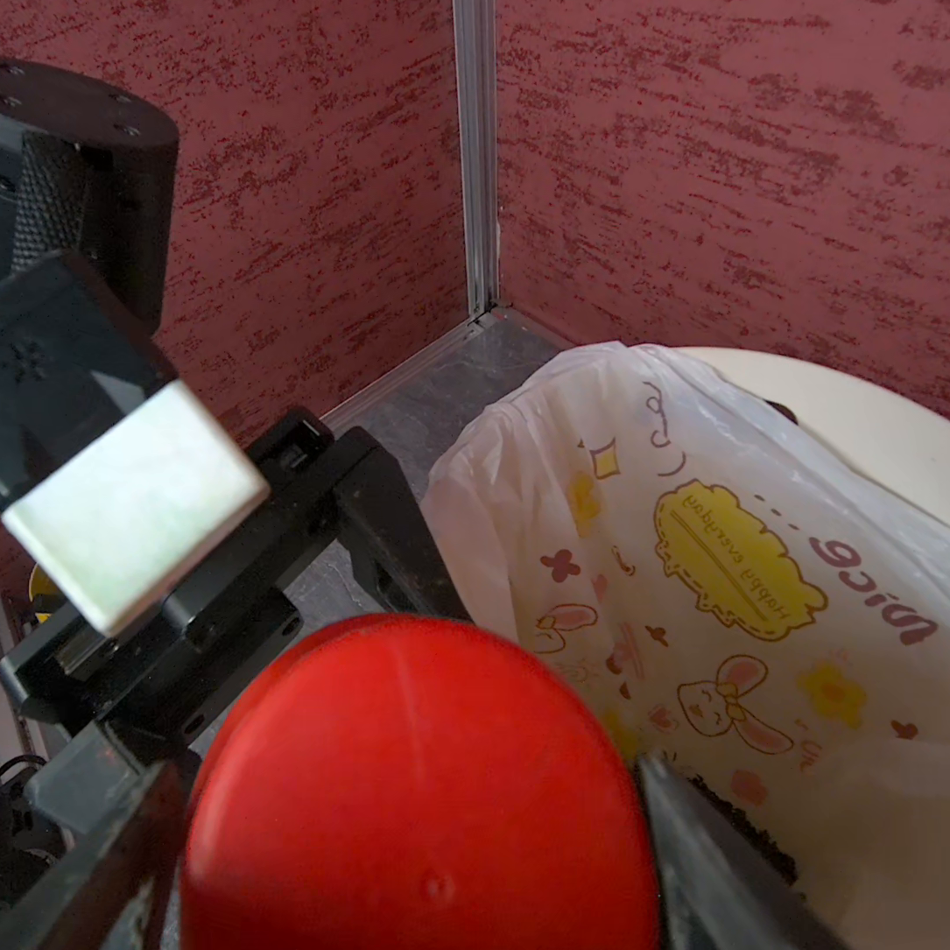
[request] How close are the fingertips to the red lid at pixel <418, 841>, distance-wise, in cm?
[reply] 2.6 centimetres.
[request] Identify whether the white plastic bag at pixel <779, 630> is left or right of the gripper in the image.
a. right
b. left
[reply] a. right
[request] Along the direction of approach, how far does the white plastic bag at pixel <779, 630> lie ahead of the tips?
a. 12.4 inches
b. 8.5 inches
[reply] b. 8.5 inches
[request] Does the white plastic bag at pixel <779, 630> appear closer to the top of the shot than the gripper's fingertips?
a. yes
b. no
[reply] a. yes
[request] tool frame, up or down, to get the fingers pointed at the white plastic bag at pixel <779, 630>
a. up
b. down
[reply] b. down
